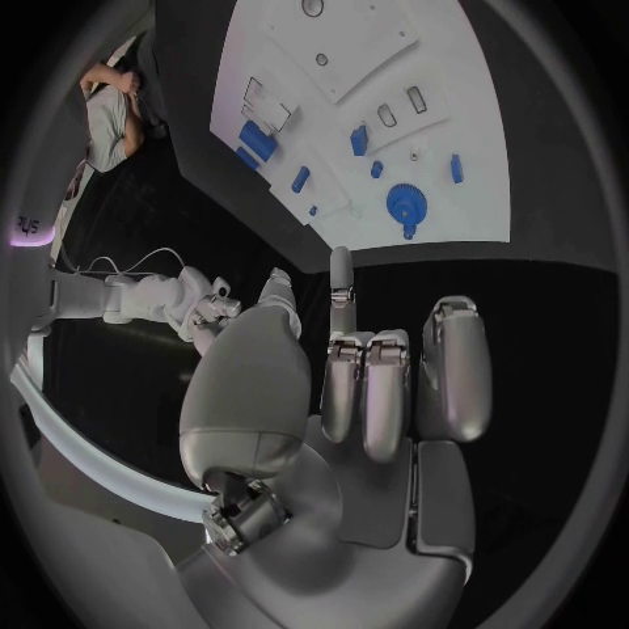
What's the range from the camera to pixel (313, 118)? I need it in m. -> 0.176 m
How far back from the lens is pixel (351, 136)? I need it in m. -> 0.149 m
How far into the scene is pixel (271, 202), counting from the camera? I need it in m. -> 0.386 m
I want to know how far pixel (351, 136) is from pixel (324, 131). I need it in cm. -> 6.5 cm
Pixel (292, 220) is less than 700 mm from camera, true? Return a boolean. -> True
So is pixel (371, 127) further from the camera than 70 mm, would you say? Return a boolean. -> True
